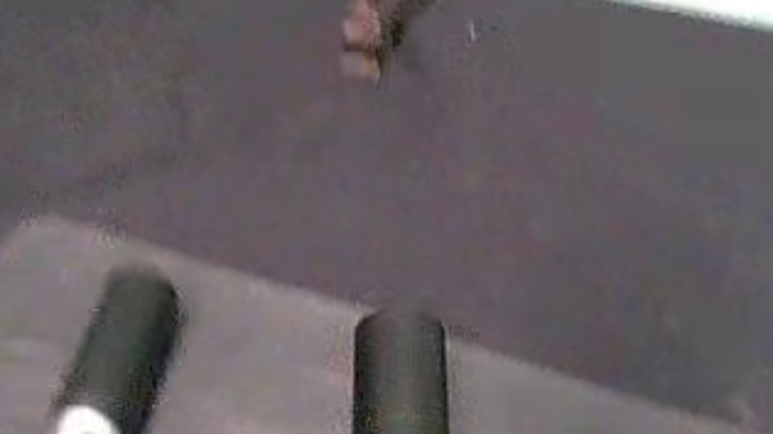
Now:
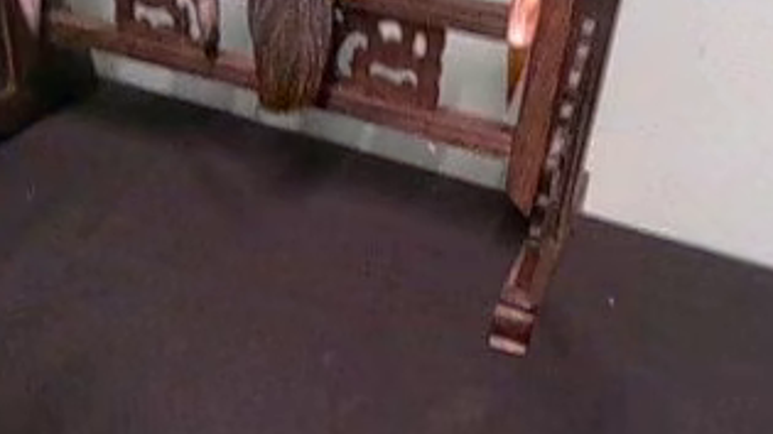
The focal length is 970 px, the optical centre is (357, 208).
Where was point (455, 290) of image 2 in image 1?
[319, 28]
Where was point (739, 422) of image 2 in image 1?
[575, 118]
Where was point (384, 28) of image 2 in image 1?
out of view
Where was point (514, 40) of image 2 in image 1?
out of view
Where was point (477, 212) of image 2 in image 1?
out of view
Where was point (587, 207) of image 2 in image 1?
out of view
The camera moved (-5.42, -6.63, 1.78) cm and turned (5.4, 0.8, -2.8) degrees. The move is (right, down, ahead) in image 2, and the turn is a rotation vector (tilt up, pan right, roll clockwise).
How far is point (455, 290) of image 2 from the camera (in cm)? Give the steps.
In image 1: (319, 28)
Lens distortion: small
Corrected for the turn = (319, 28) rotated by (-5.4, -0.8, 2.8) degrees = (313, 119)
Parallax in y = 119 - 290 = -171 px
Pixels from centre = 119 - 208 = -89 px
Depth = (focal length * move down - pixels from centre * move ahead) / parallax = (970 * (-6.63) - (-89) * 1.78) / (-171) = (-6431.1 - (-158.42)) / (-171) = -6272.68 / (-171) = 36.7 cm
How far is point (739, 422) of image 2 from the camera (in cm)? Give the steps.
In image 1: (575, 118)
Lens distortion: small
Corrected for the turn = (575, 118) rotated by (-5.4, -0.8, 2.8) degrees = (562, 220)
Parallax in y = 220 - 422 = -202 px
Pixels from centre = 220 - 208 = 12 px
Depth = (focal length * move down - pixels from centre * move ahead) / parallax = (970 * (-6.63) - 12 * 1.78) / (-202) = (-6431.1 - 21.36) / (-202) = -6452.46 / (-202) = 31.9 cm
